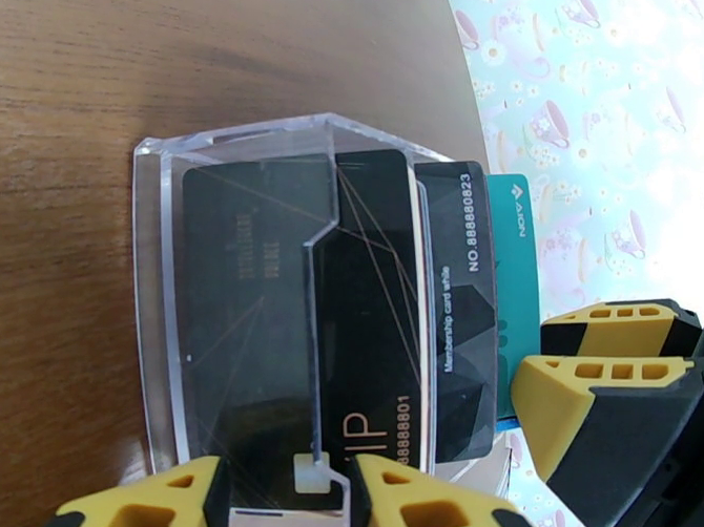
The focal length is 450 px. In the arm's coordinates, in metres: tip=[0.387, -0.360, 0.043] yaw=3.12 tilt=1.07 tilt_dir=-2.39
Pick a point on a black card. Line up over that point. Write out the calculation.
Black card: at (239, 318)
Where the gripper would land: (302, 466)
Gap right in the image ~ -0.012 m
Gap up in the image ~ 0.034 m
Image right, in the arm's axes = (cos(yaw), sin(yaw)) = (cos(3.12), sin(3.12)) = (-1.000, 0.022)
Image up, in the arm's axes = (-sin(yaw), cos(yaw)) = (-0.022, -1.000)
Move = gap right * image right + gap up * image up = -0.012 * (-1.000, 0.022) + 0.034 * (-0.022, -1.000) = (0.011, -0.034) m
Target = tip + move = (0.387, -0.360) + (0.011, -0.034) = (0.398, -0.394) m
Length of the move = sqrt(0.011**2 + (-0.034)**2) = 0.036 m
Lined up before the move (within 0.02 m)? 0.036 >= 0.02, so no
